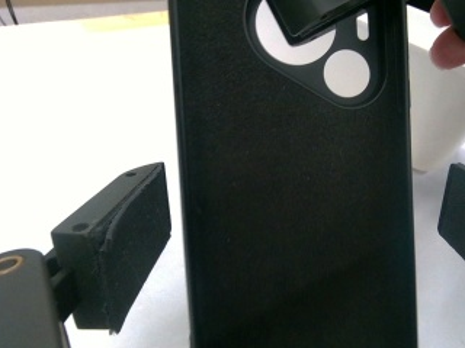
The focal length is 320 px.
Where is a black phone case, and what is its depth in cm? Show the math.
Pixel: (295, 163)
Edge pixels: (181, 178), (409, 169)
Apparent size = √((409 - 181)² + (178 - 169)²) = 228 px
True size ≈ 6.8 cm
Distance = focal length · true size / apparent size = 320 · 6.8 / 228 = 9.5 cm
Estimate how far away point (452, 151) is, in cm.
25.6
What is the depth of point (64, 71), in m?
0.30
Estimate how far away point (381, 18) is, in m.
0.11
